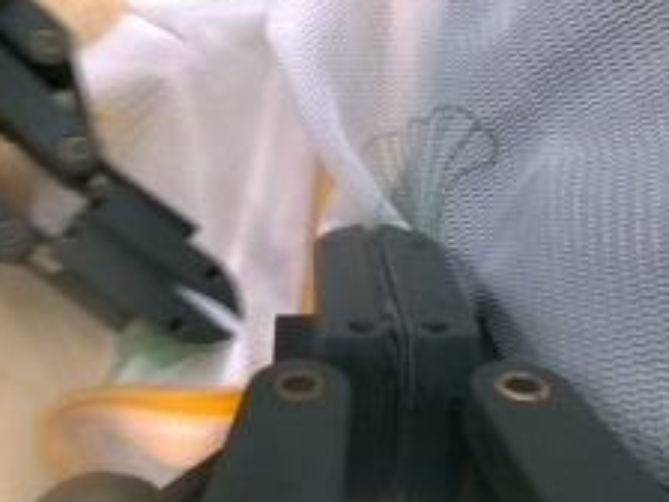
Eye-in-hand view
[INFO] measured depth of pixel (91, 234) (cm): 13.6
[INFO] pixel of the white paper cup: Not in the image
